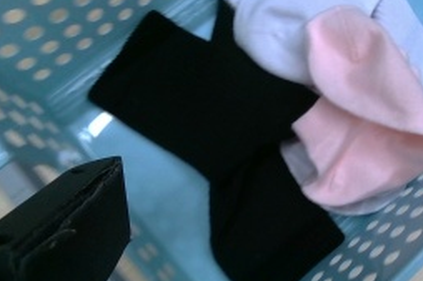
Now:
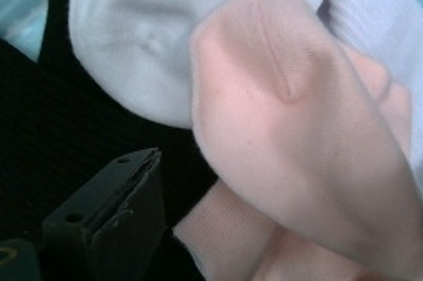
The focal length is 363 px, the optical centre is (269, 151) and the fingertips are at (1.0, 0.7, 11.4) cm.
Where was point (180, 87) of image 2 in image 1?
[292, 56]
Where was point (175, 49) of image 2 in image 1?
[292, 36]
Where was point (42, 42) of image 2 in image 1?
[212, 34]
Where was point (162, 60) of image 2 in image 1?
[283, 43]
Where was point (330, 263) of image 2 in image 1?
[377, 160]
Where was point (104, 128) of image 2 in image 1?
[246, 78]
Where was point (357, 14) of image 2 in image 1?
[388, 26]
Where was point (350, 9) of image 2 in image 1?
[385, 23]
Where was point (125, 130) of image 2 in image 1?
[258, 77]
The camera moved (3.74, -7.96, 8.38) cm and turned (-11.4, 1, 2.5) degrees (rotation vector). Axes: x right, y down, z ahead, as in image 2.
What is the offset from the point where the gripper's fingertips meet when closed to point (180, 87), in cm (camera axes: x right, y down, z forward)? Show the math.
In image 1: (292, 56)
Lens distortion: small
With the camera's turn undone = (292, 56) rotated by (11.4, -1, -2.5) degrees = (281, -27)
Disparity in y = -27 - 87 = -114 px
Pixels from centre = -27 - 151 = -178 px
Depth = (focal length * move down - pixels from centre * move ahead) / disparity = (363 * (-7.96) - (-178) * 8.38) / (-114) = (-2889.48 - (-1491.64)) / (-114) = -1397.84 / (-114) = 12.3 cm
Right of the camera = (x - centre x) * depth / focal length = (180 - 269) * 12.3 / 363 = -3.0 cm
Down from the camera = (y - centre y) * depth / focal length = (87 - 151) * 12.3 / 363 = -2.2 cm
From the fingertips = (right, down, depth) - fingertips = (-3.0, -2.2, 12.3) - (1.0, 0.7, 11.4) = (-4.0, -2.9, 0.9) cm
If I closed now, would that point be between the fingertips? no
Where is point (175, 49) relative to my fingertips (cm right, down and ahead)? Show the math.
In image 1: (292, 36)
Lens distortion: small
With the camera's turn undone = (292, 36) rotated by (11.4, -1, -2.5) degrees = (280, -51)
Disparity in x = 280 - 175 = 105 px
Pixels from centre = 280 - 269 = 11 px
Depth = (focal length * move right - pixels from centre * move ahead) / disparity = (363 * 3.74 - 11 * 8.38) / 105 = (1357.62 - 92.18) / 105 = 1265.44 / 105 = 12.1 cm
Right of the camera = (x - centre x) * depth / focal length = (175 - 269) * 12.1 / 363 = -3.1 cm
Down from the camera = (y - centre y) * depth / focal length = (49 - 151) * 12.1 / 363 = -3.4 cm
From the fingertips = (right, down, depth) - fingertips = (-3.1, -3.4, 12.1) - (1.0, 0.7, 11.4) = (-4.1, -4.1, 0.7) cm
If I closed now, would that point be between the fingertips? no
